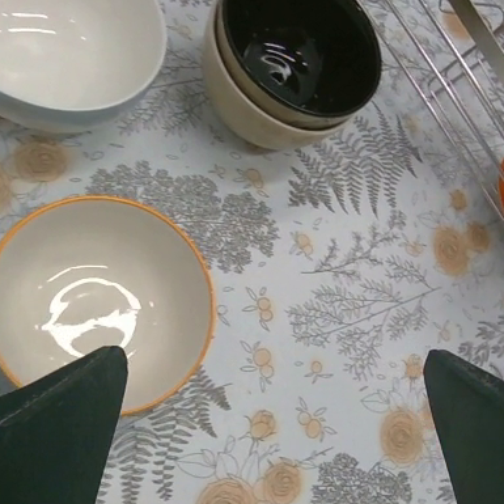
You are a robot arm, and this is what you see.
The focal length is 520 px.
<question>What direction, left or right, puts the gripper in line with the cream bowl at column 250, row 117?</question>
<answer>left</answer>
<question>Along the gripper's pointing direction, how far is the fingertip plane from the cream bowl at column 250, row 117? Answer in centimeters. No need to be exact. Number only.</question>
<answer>21</answer>
